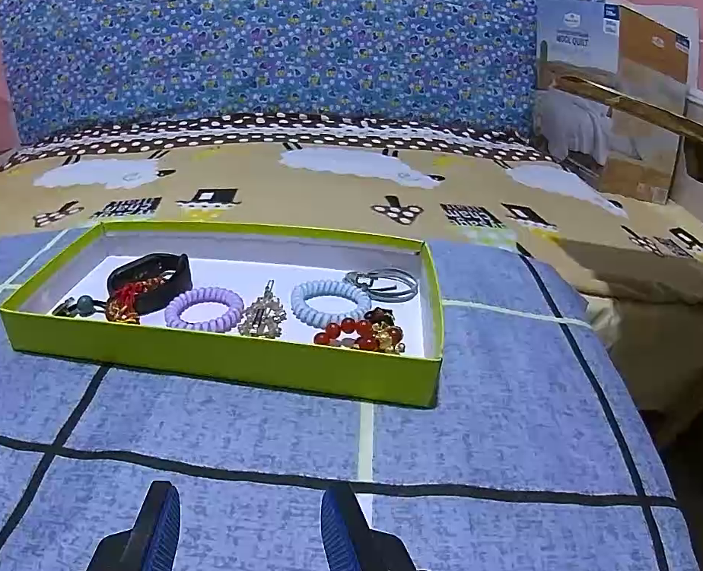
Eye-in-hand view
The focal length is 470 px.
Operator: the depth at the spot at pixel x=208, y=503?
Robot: 17.7 centimeters
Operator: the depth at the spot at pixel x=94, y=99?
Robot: 124.2 centimeters
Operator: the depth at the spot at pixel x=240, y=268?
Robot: 37.1 centimeters
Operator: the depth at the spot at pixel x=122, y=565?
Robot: 6.7 centimeters
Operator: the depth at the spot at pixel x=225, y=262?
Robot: 37.9 centimeters
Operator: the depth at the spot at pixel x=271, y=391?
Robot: 24.7 centimeters
